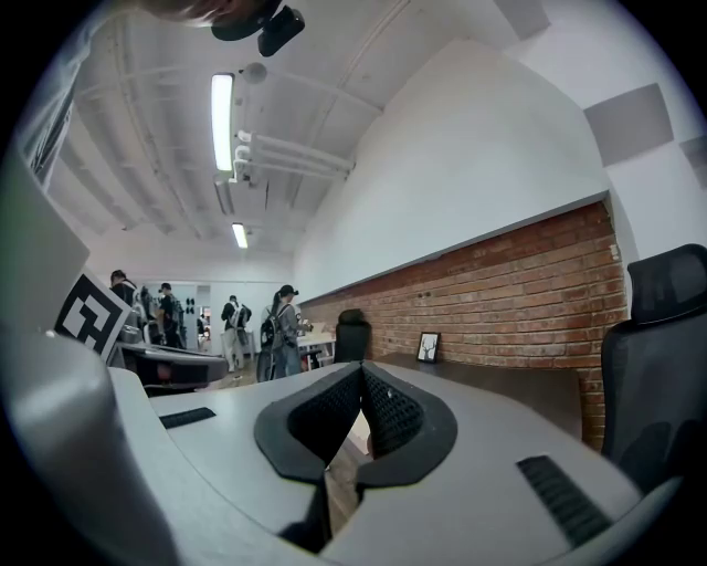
The distance from the camera to the point at (313, 343) is 201 centimetres.
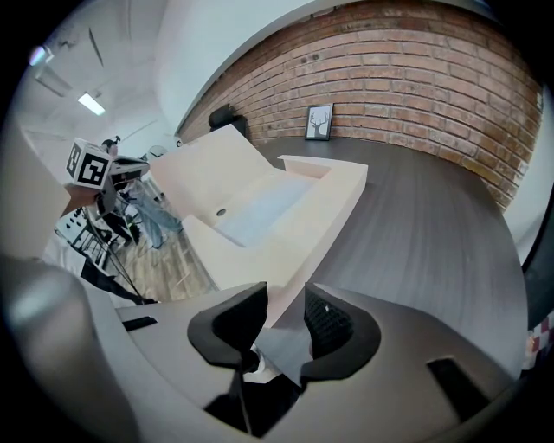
The distance from the camera to the point at (374, 137) is 48 centimetres.
